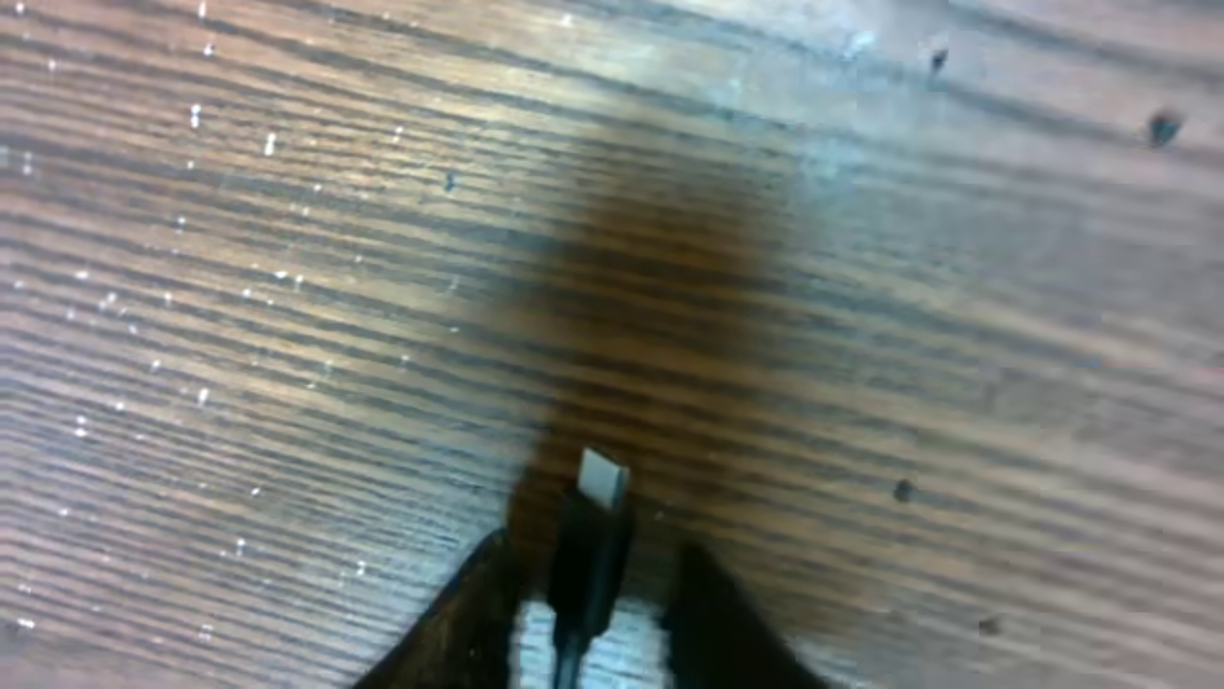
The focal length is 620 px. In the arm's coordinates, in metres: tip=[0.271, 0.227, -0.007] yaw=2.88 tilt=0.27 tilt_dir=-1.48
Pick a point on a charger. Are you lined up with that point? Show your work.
Charger: pixel (586, 557)
Spot straight below the gripper: (606, 563)
Gap right in the picture ≈ -0.003 m
Gap up in the picture ≈ 0.000 m
Picture right, in the arm's axes = (cos(yaw), sin(yaw)) = (cos(2.88), sin(2.88)) = (-0.966, 0.259)
Picture up, in the arm's axes = (-sin(yaw), cos(yaw)) = (-0.259, -0.966)
Move = gap right × picture right + gap up × picture up = -0.003 × (-0.966, 0.259) + 0.000 × (-0.259, -0.966) = (0.003, -0.001) m
Goal = tip + move = (0.271, 0.227) + (0.003, -0.001) = (0.274, 0.226) m
Length of the move = √(0.003² + (-0.001)²) = 0.003 m
Lined up (within 0.02 m)? 0.003 < 0.02, so yes
